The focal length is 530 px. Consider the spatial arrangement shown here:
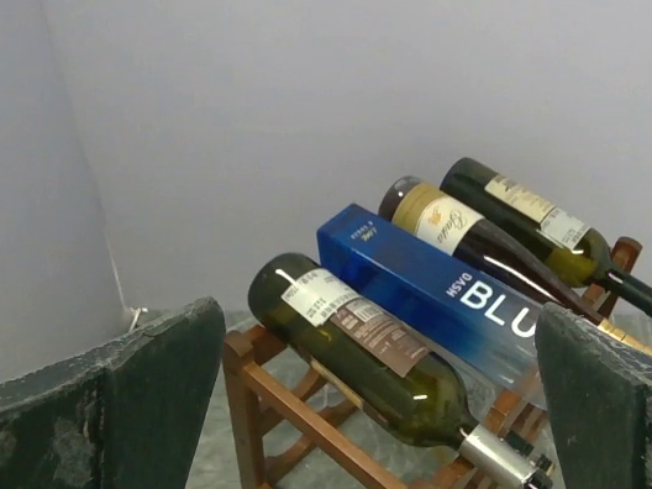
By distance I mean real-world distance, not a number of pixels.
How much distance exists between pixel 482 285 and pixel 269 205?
15.39 inches

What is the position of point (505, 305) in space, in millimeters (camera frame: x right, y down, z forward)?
(155, 53, 442)

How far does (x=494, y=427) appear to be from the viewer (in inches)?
16.34

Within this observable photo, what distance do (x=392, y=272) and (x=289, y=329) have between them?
0.106m

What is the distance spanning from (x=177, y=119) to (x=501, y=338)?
0.490 m

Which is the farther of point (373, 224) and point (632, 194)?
point (632, 194)

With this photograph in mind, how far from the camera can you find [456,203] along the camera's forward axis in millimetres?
566

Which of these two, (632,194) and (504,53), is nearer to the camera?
(504,53)

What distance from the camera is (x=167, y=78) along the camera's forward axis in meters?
0.669

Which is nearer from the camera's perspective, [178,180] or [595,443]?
[595,443]

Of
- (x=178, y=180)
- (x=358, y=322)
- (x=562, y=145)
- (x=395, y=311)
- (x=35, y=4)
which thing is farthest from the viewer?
(x=178, y=180)

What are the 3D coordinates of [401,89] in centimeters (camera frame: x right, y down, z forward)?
(9.7, -19.5, 66.4)

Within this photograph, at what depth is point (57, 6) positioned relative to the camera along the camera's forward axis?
62.6 centimetres

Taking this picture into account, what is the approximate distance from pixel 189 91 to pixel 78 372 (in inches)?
24.78

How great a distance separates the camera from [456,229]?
1.779 ft

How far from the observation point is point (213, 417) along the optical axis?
2.353 feet

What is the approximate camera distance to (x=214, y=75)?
66.5 centimetres

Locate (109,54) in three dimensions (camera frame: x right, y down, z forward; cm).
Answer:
(-24.8, -22.0, 65.7)

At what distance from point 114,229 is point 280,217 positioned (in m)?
0.238

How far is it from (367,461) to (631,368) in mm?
341

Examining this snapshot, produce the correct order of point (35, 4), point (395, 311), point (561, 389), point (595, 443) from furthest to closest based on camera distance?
1. point (35, 4)
2. point (395, 311)
3. point (561, 389)
4. point (595, 443)

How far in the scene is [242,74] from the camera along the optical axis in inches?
26.11

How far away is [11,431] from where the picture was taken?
0.246ft
